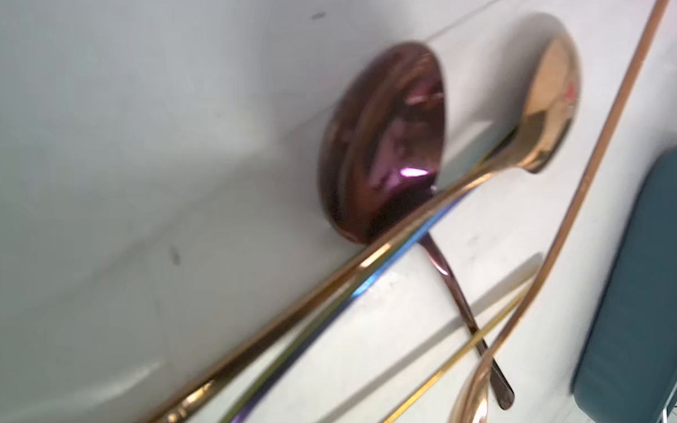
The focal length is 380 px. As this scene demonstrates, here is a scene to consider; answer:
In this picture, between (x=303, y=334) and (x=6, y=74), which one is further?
(x=303, y=334)

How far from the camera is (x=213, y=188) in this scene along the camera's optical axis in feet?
0.24

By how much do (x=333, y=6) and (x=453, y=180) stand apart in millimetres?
51

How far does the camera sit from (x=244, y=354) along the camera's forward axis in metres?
0.09

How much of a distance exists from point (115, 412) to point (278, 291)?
0.03 metres

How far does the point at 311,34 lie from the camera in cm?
7.2

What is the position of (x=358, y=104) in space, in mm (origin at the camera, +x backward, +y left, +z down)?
(-78, -5, -19)

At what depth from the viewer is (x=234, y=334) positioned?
8.5 centimetres

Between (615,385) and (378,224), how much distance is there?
0.27 m

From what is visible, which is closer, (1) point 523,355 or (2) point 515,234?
(2) point 515,234

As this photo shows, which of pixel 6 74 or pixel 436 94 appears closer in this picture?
pixel 6 74

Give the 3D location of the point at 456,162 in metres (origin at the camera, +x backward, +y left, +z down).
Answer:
(-0.101, -0.033, -0.013)

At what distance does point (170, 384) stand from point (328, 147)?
0.176 feet

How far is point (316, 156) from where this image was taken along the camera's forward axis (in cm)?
8.0

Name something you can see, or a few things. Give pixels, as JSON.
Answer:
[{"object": "thin copper spoon", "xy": [596, 157]}]

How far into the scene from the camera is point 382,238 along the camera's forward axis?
0.09m

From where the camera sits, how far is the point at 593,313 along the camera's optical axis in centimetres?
25.1

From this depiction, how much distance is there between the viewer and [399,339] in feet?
0.39
